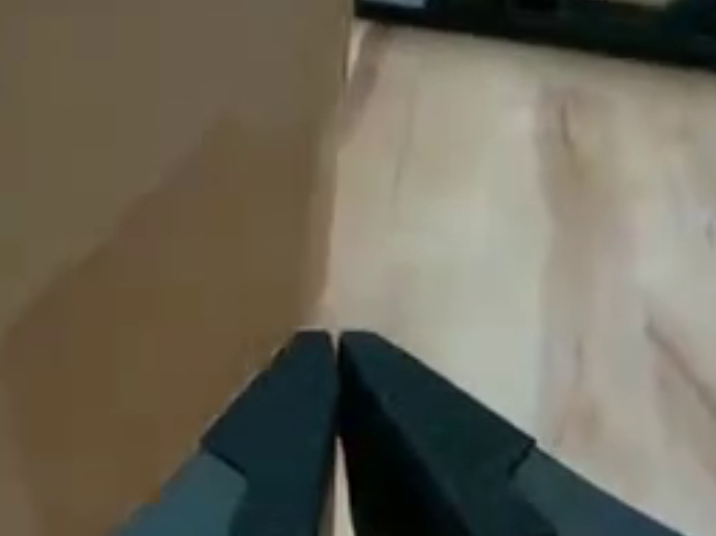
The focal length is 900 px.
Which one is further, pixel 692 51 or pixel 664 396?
pixel 692 51

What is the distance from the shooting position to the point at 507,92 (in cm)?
64.3

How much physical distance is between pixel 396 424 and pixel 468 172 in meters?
0.490

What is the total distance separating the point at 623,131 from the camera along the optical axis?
0.618 meters

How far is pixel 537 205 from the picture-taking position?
21.40 inches

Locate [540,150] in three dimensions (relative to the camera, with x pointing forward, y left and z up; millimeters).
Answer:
(589, -115, 76)

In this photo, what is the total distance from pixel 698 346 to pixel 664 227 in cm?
9.6

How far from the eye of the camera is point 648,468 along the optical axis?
0.407 metres

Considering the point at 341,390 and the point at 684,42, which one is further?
the point at 684,42

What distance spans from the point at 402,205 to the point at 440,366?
0.125 m

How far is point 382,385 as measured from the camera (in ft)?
0.294

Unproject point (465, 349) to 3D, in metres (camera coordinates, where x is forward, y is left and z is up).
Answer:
(0.447, -0.051, -0.039)

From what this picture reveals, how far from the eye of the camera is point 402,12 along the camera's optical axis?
2.314ft

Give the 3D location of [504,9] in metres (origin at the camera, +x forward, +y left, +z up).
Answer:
(0.703, -0.112, 0.202)

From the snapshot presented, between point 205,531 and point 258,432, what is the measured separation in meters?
0.017

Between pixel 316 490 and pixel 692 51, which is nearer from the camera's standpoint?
pixel 316 490

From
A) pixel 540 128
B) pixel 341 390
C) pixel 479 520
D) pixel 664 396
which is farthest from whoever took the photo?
pixel 540 128

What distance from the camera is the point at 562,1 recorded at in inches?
28.39

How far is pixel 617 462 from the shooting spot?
407 mm

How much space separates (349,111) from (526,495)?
1.800 ft

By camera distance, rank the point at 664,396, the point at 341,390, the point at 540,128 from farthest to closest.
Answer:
the point at 540,128 → the point at 664,396 → the point at 341,390

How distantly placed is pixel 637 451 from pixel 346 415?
348 millimetres

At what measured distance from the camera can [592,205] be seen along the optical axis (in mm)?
550
